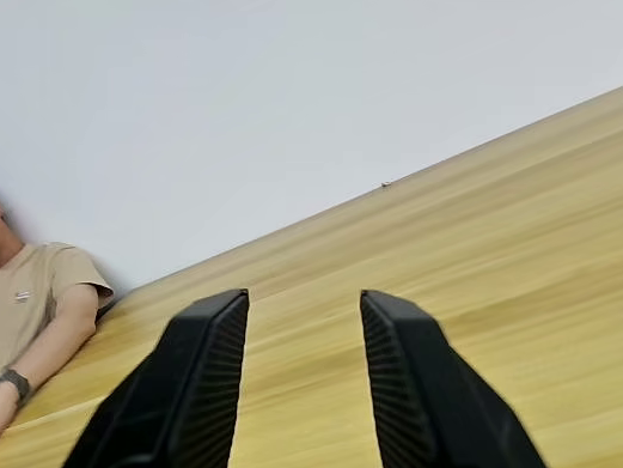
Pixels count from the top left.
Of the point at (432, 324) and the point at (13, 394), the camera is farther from the point at (13, 394).
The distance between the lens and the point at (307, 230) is 72 centimetres.
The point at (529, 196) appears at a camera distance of 47 centimetres.
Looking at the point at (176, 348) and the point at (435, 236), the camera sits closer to the point at (176, 348).
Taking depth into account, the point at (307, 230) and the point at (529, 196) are 37 centimetres apart.
